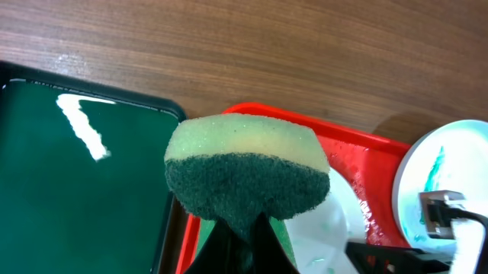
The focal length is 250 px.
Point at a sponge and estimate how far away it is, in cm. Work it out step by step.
Position in the image: (248, 167)
Edges: (247, 115), (247, 240)
Size in pixels = 240 - 115 = 125 px
Real size ≈ 4.2 cm
Depth = focal length × real size / size in pixels = 250 × 4.2 / 125 = 8.4 cm
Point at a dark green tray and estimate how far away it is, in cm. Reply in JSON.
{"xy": [87, 200], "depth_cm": 24.3}
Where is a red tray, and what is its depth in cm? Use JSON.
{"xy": [364, 155], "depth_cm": 31.2}
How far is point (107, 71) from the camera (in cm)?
25.7
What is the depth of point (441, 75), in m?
0.350
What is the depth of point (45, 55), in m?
0.246
